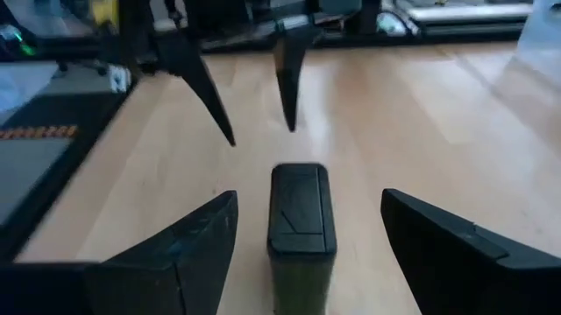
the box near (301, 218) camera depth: 12.5 cm
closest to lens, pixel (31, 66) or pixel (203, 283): pixel (203, 283)
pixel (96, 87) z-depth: 40.8 cm
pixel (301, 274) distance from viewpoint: 12.2 cm
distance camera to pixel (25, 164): 28.5 cm
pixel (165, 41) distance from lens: 18.8 cm
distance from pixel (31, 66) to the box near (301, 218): 57.3 cm
